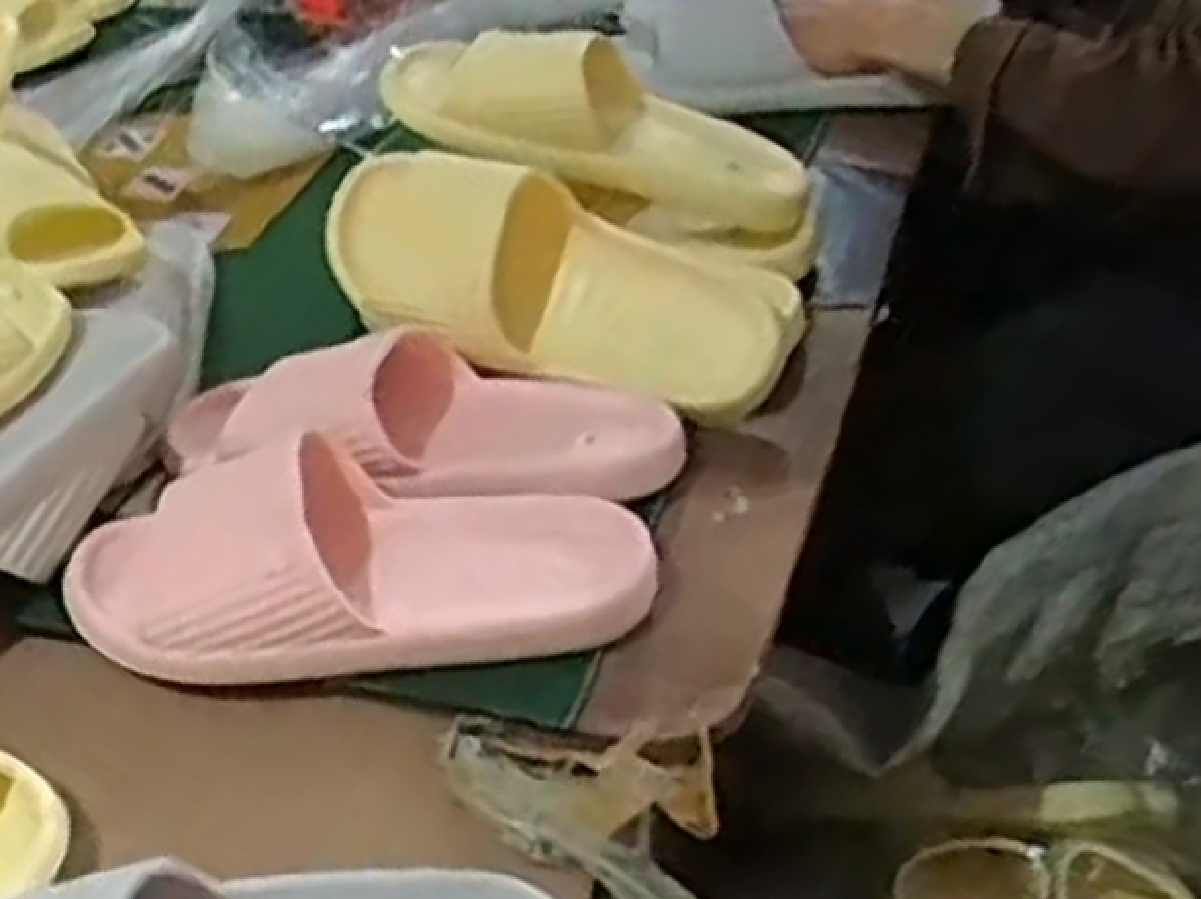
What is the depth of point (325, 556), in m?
0.671
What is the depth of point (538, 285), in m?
0.781
